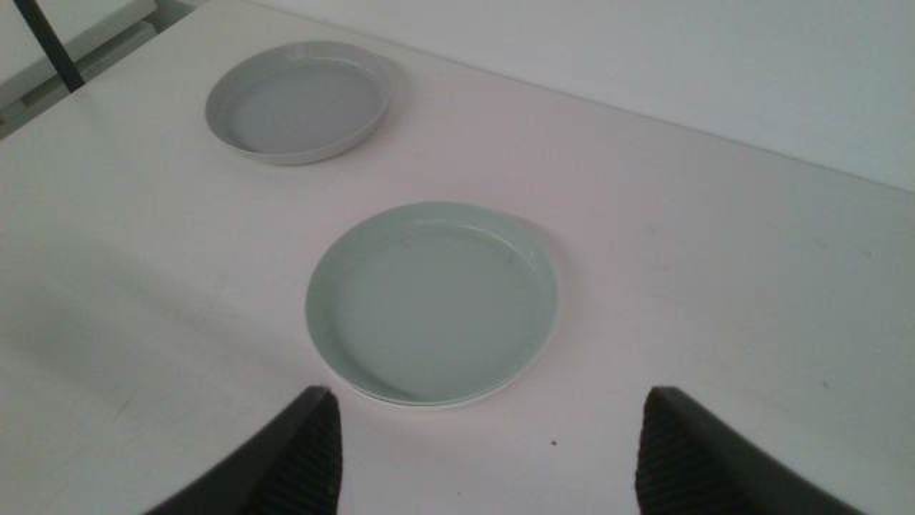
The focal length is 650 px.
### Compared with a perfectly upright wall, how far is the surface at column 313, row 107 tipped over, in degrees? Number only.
89

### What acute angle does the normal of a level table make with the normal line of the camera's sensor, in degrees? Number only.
39

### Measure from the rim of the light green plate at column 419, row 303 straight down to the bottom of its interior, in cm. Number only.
1.8

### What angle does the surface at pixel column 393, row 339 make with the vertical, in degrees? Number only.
88

